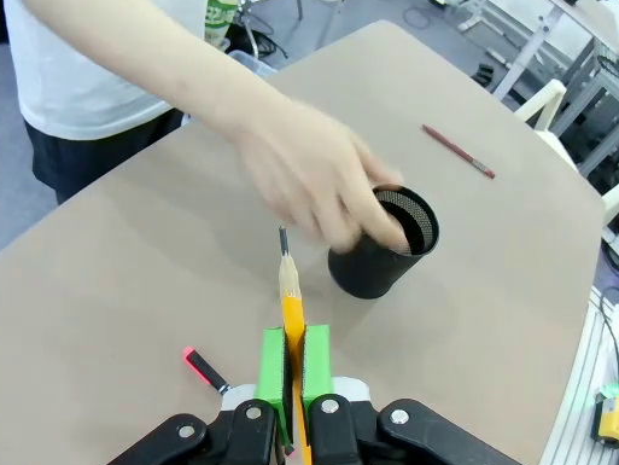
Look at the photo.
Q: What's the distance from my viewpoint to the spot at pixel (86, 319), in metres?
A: 0.369 metres or so.
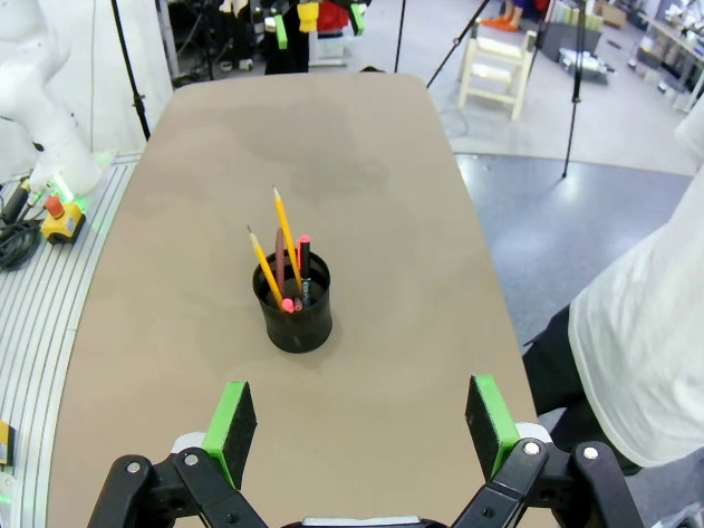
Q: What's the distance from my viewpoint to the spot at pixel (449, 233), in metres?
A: 0.599 metres or so.
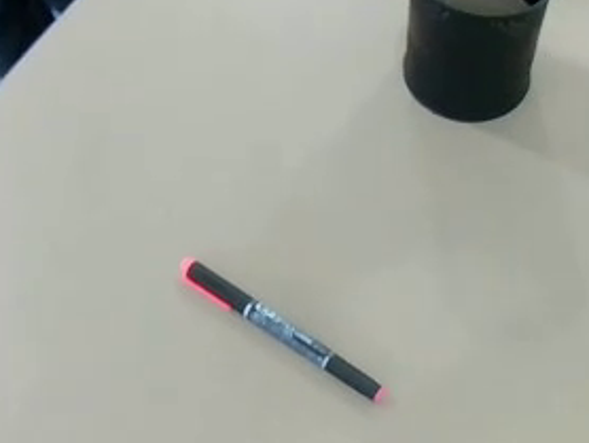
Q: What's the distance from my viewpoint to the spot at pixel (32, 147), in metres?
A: 0.496 metres or so.
